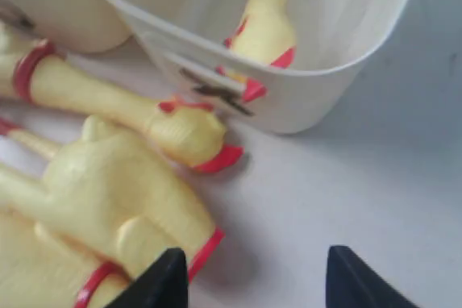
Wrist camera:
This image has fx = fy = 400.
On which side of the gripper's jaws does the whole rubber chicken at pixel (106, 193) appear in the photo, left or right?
left

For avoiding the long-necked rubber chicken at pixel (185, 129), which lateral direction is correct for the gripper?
right

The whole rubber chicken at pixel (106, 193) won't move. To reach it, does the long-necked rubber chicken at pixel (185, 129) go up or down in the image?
down

